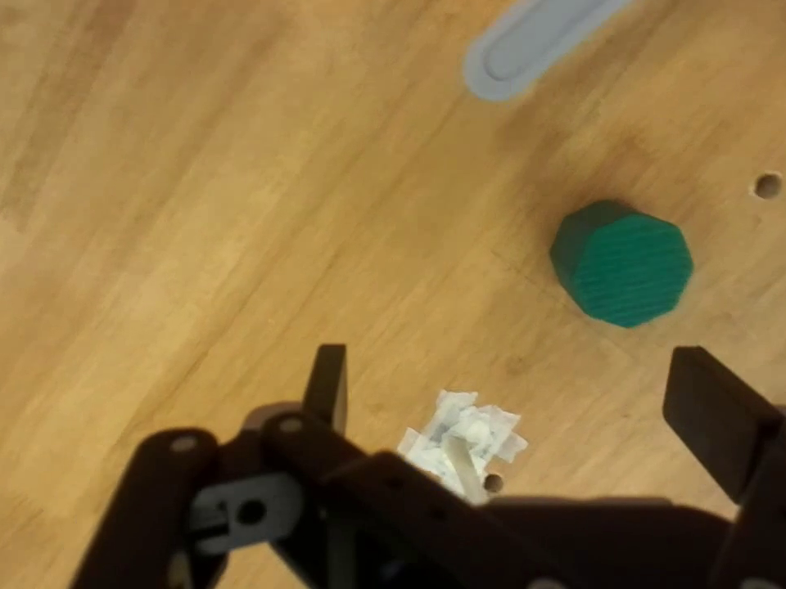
the green block measured width	47 millimeters.
